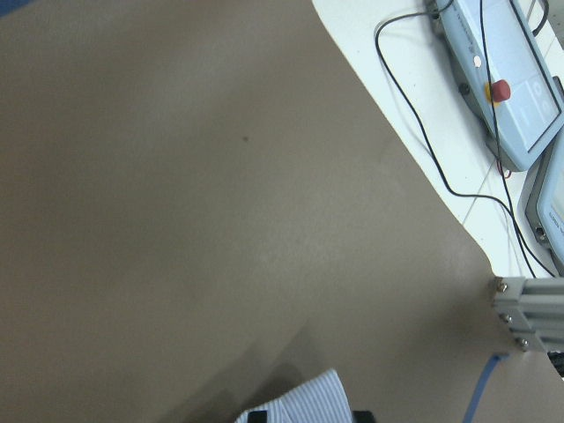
- In three-dimensional space, how far apart are the surface at <86, 227> and the surface at <126, 157>? A rough figure will do. Don't use digits.
- four centimetres
- In three-dimensional space, how far apart are the surface at <208, 404> and the surface at <65, 192>? A rough figure will do. Don't use digits.
- thirteen centimetres
- In three-dimensional space, how far apart are the surface at <520, 77> and the surface at <38, 132>? A rough figure will do. Don't use digits.
- sixty-eight centimetres
- I want to know how far the surface at <65, 192> is from the camera. A rough figure will do. Don't use digits.
- nineteen centimetres
